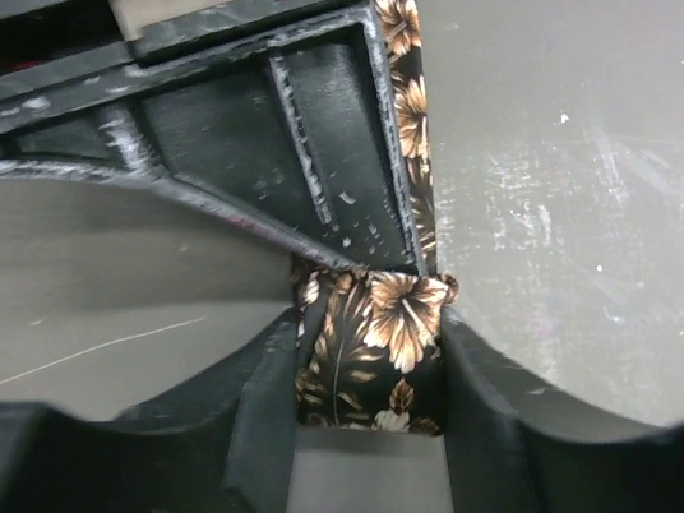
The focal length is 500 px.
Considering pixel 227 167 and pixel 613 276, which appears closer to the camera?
pixel 227 167

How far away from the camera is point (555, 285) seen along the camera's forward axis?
0.158 metres

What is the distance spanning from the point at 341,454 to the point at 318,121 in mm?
98

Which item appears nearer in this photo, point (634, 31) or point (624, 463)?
point (624, 463)

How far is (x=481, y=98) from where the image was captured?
6.90 inches

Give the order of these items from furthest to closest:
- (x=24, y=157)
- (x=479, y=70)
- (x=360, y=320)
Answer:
(x=479, y=70)
(x=360, y=320)
(x=24, y=157)

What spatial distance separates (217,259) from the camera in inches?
6.65

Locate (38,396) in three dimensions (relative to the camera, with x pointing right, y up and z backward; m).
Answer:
(-0.097, -0.045, -0.162)

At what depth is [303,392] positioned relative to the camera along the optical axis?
0.130 meters

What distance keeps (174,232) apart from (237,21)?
92 mm

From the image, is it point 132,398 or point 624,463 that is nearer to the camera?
point 624,463

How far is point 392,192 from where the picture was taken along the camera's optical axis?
0.133m

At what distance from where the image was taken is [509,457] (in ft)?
0.220

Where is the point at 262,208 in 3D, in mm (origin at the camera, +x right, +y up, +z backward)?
(-20, 12, -128)

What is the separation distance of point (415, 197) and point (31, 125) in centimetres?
9.8

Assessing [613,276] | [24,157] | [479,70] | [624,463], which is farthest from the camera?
[479,70]

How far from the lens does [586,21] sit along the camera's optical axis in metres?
0.180

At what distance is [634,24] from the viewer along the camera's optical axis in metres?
0.178

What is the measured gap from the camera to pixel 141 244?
0.565ft

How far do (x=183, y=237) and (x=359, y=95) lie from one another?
8.4 cm

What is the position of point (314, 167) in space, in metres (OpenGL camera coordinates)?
(-0.007, 0.022, -0.126)

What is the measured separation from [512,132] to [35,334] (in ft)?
0.574

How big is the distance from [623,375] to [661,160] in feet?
0.248
